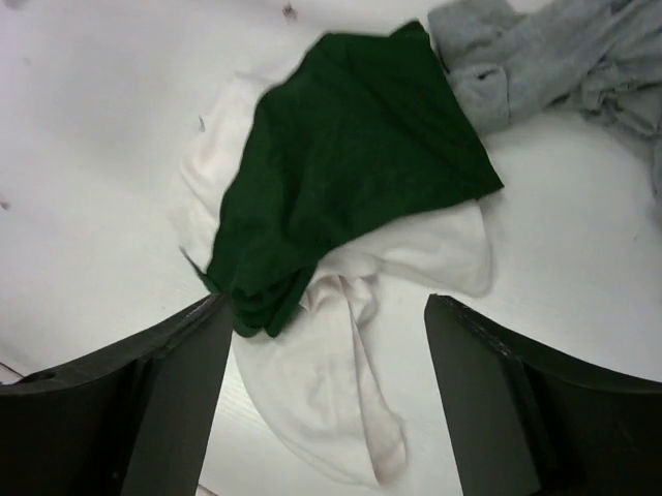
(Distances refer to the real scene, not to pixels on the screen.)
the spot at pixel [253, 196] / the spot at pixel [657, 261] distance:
326 millimetres
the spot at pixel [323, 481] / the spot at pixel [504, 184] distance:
296 millimetres
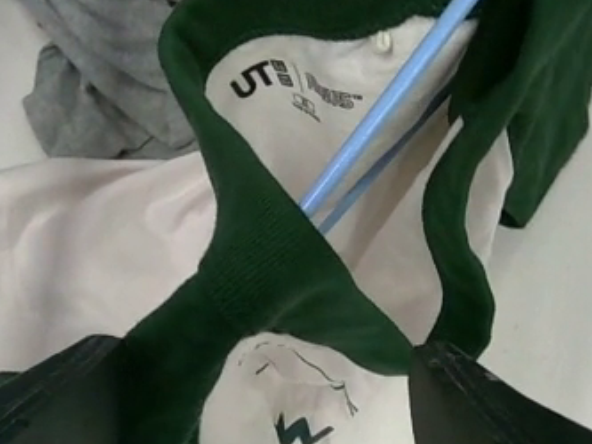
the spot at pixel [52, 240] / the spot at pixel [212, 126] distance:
336 millimetres
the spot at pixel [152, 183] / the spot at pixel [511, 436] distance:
397 millimetres
